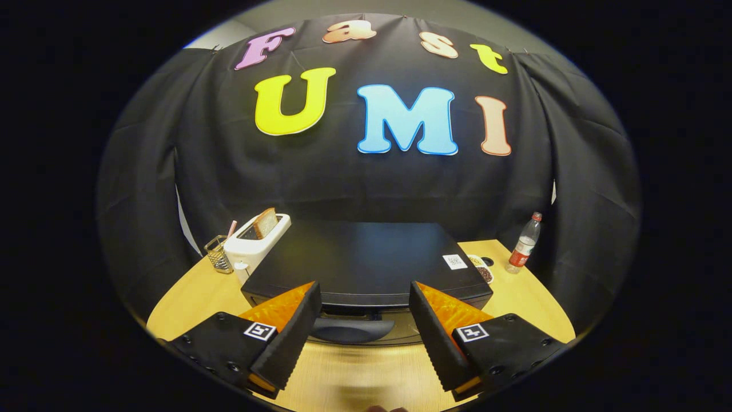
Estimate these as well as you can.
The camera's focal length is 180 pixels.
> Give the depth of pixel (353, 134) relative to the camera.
551 mm
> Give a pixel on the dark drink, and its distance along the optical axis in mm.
I can't find the dark drink in this picture.
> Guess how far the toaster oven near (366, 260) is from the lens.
258 mm
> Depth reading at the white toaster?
318 mm
